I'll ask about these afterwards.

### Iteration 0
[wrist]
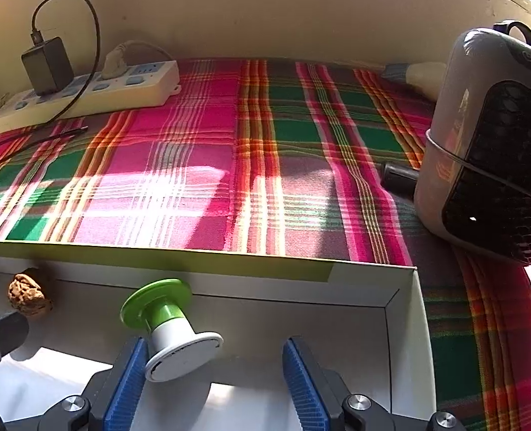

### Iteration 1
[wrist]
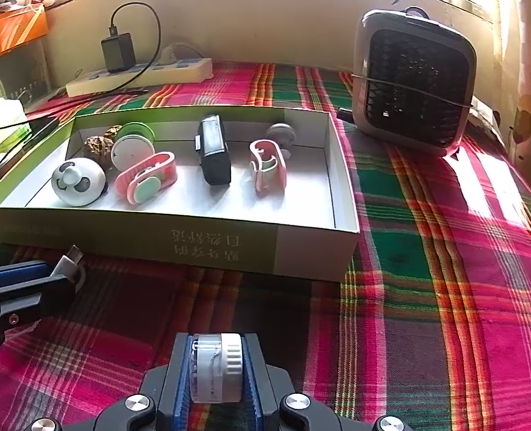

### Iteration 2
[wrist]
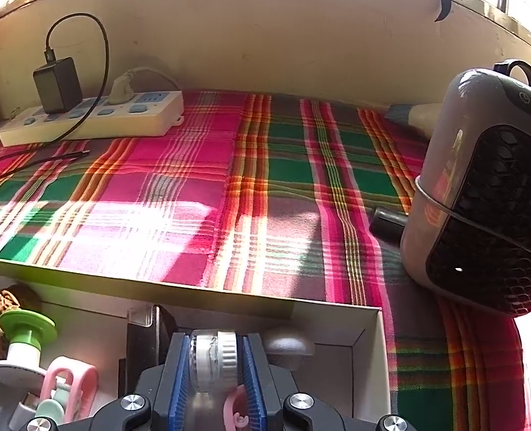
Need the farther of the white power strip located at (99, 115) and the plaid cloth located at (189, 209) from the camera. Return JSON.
{"result": "white power strip"}
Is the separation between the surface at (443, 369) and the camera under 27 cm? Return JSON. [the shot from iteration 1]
{"result": true}
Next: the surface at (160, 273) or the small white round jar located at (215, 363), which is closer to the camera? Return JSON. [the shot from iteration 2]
{"result": "small white round jar located at (215, 363)"}
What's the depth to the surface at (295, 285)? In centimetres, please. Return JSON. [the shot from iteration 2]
{"result_cm": 17.1}
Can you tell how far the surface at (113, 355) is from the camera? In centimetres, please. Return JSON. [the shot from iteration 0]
{"result_cm": 12.0}
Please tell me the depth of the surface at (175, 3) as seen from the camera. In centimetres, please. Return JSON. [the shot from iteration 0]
{"result_cm": 32.0}
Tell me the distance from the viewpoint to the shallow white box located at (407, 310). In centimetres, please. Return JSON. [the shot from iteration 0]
{"result_cm": 12.0}
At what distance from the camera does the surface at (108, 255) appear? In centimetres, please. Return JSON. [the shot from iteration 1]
{"result_cm": 16.1}
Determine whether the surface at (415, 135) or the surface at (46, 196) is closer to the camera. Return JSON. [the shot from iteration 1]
{"result": "surface at (46, 196)"}
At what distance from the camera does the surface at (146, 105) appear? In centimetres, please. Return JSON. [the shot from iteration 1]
{"result_cm": 35.6}
